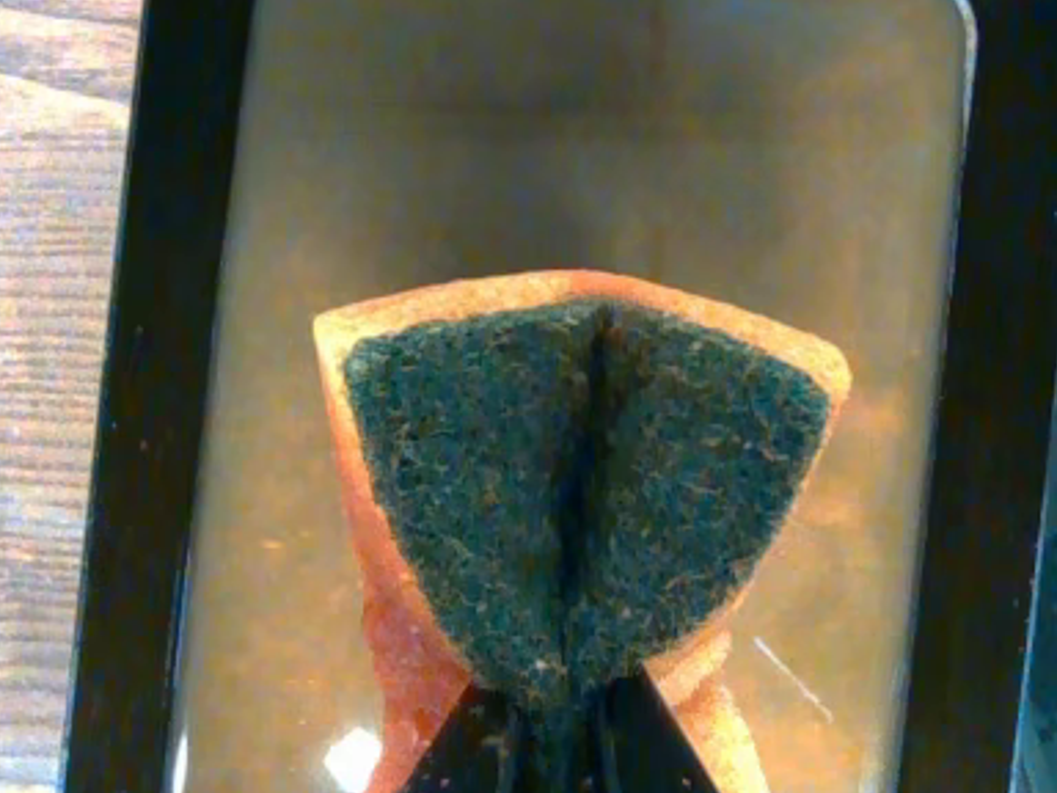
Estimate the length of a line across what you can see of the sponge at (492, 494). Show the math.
Actual size: about 4.3 cm
Edge pixels: (327, 396), (714, 625)
Apparent size = sqrt((714 - 327)^2 + (625 - 396)^2) = 450 px
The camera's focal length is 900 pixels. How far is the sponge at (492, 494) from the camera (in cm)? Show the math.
Distance = focal length * actual size / apparent size = 900 * 4.3 / 450 = 8.6 cm
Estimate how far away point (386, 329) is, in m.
0.086
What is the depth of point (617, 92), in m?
0.213
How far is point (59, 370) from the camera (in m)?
0.209
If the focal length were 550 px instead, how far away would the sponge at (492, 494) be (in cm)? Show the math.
Distance = focal length * actual size / apparent size = 550 * 4.3 / 450 = 5.3 cm
